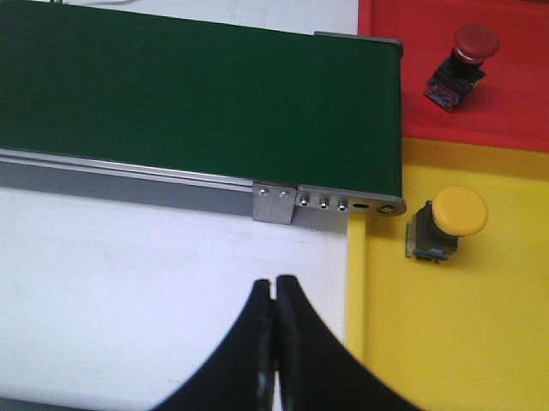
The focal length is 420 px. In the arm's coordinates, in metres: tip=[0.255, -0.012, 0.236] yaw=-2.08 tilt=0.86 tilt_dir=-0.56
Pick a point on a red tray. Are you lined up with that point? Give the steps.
Red tray: pixel (506, 113)
Spot straight below the gripper: (267, 383)
Error right in the picture ~ 0.243 m
Error up in the picture ~ 0.247 m
Picture right, in the arm's axes = (cos(yaw), sin(yaw)) = (cos(-2.08), sin(-2.08)) = (-0.487, -0.873)
Picture up, in the arm's axes = (-sin(yaw), cos(yaw)) = (0.873, -0.487)
Move = error right * picture right + error up * picture up = 0.243 * (-0.487, -0.873) + 0.247 * (0.873, -0.487) = (0.097, -0.332) m
Goal = tip + move = (0.255, -0.012) + (0.097, -0.332) = (0.352, -0.344) m
Distance to move = sqrt(0.097**2 + (-0.332)**2) = 0.346 m
Lined up (within 0.02 m)? 0.346 >= 0.02, so no
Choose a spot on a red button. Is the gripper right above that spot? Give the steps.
Red button: pixel (477, 40)
Spot straight below the gripper: (267, 383)
Error right in the picture ~ 0.181 m
Error up in the picture ~ 0.261 m
Picture right, in the arm's axes = (cos(yaw), sin(yaw)) = (cos(-2.08), sin(-2.08)) = (-0.487, -0.873)
Picture up, in the arm's axes = (-sin(yaw), cos(yaw)) = (0.873, -0.487)
Move = error right * picture right + error up * picture up = 0.181 * (-0.487, -0.873) + 0.261 * (0.873, -0.487) = (0.140, -0.285) m
Goal = tip + move = (0.255, -0.012) + (0.140, -0.285) = (0.395, -0.297) m
Distance to move = sqrt(0.140**2 + (-0.285)**2) = 0.318 m
Lined up (within 0.02 m)? 0.318 >= 0.02, so no
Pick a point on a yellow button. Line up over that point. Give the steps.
Yellow button: pixel (460, 211)
Spot straight below the gripper: (267, 383)
Error right in the picture ~ 0.134 m
Error up in the picture ~ 0.102 m
Picture right, in the arm's axes = (cos(yaw), sin(yaw)) = (cos(-2.08), sin(-2.08)) = (-0.487, -0.873)
Picture up, in the arm's axes = (-sin(yaw), cos(yaw)) = (0.873, -0.487)
Move = error right * picture right + error up * picture up = 0.134 * (-0.487, -0.873) + 0.102 * (0.873, -0.487) = (0.024, -0.167) m
Goal = tip + move = (0.255, -0.012) + (0.024, -0.167) = (0.279, -0.179) m
Distance to move = sqrt(0.024**2 + (-0.167)**2) = 0.169 m
Lined up already (within 0.02 m)? 0.169 >= 0.02, so no
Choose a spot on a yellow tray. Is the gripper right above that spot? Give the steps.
Yellow tray: pixel (452, 331)
Spot straight below the gripper: (267, 383)
Error right in the picture ~ 0.145 m
Error up in the picture ~ 0.036 m
Picture right, in the arm's axes = (cos(yaw), sin(yaw)) = (cos(-2.08), sin(-2.08)) = (-0.487, -0.873)
Picture up, in the arm's axes = (-sin(yaw), cos(yaw)) = (0.873, -0.487)
Move = error right * picture right + error up * picture up = 0.145 * (-0.487, -0.873) + 0.036 * (0.873, -0.487) = (-0.039, -0.144) m
Goal = tip + move = (0.255, -0.012) + (-0.039, -0.144) = (0.216, -0.156) m
Distance to move = sqrt((-0.039)**2 + (-0.144)**2) = 0.149 m
Lined up (within 0.02 m)? 0.149 >= 0.02, so no
